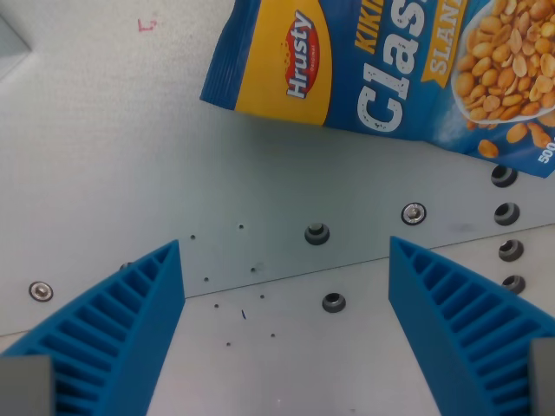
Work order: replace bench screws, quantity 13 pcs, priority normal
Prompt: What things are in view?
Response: A blue and yellow bag of peanuts, a pale surface with holes and screws, and two blue ribbed gripper fingers are in view.

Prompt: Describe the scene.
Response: A blue and yellow packet with peanuts pictured on it lies at the top of a pale, worn surface. The surface has dark round holes, small dots and a seam running across it. Two blue ribbed gripper fingers reach in from the lower corners.

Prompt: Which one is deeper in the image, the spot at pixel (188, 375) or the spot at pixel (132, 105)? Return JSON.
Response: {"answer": "spot at pixel (188, 375)"}

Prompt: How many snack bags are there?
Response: There is one snack bag.

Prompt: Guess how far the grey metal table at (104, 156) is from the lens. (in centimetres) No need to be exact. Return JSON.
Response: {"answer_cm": 35}

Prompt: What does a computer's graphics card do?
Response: It processes and produces the images shown on the display.

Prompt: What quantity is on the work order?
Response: The work order lists a quantity of 13 pcs.

